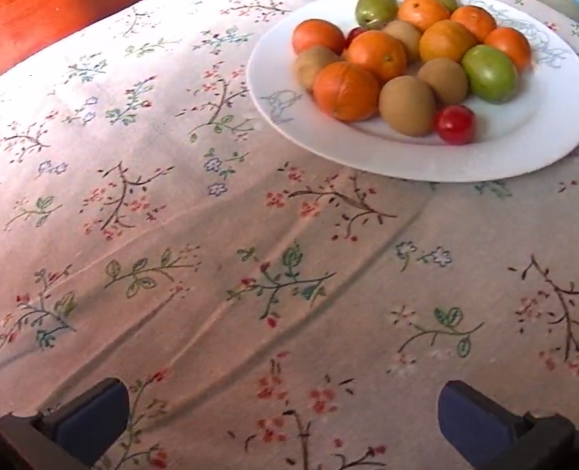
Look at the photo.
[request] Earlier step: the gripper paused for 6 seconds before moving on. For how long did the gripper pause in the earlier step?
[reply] The gripper paused for 6 seconds.
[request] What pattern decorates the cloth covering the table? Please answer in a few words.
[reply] Sprigs of flowers and leaves
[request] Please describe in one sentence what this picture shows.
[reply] The picture shows a white plate holding assorted round fruits on a floral tablecloth, with the two dark fingers of a gripper visible at the bottom edge.
[request] Please tell me the depth of the plate at pixel (536, 139) as seen from the camera. I need it in cm. Answer in a sentence.
[reply] It's about 21.6 cm away.
[request] Which would the camera see as farther away: the fruits at pixel (381, 54) or the surface at (276, 15)? Tell me briefly.
[reply] The surface at (276, 15).
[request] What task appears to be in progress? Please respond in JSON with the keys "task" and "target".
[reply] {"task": "approaching or handling fruit with a gripper", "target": "fruit on the plate"}
